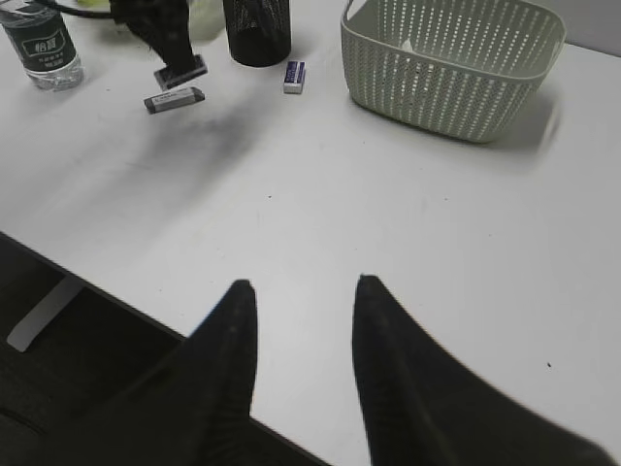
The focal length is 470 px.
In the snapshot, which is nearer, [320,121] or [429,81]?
[429,81]

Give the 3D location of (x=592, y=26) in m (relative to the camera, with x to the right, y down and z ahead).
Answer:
(0.342, -0.231, 0.584)

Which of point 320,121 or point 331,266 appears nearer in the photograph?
point 331,266

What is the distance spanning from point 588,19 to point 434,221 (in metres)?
0.37

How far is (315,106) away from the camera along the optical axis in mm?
526

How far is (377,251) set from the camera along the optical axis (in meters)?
0.40

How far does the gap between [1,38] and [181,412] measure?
0.70m

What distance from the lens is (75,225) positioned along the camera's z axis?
42.0cm

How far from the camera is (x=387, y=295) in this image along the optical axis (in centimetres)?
10.6

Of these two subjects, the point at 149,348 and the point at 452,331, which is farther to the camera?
the point at 149,348

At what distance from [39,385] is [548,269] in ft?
3.42

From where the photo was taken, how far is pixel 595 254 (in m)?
0.40

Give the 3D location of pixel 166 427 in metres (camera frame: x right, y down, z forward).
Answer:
(-0.019, 0.027, 0.062)

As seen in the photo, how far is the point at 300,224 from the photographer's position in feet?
1.38

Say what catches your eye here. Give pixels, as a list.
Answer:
- black mesh pen holder (258, 28)

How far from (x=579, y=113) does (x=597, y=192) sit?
0.389ft

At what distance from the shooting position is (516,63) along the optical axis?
0.52 m

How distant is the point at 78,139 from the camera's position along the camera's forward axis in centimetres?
48.9
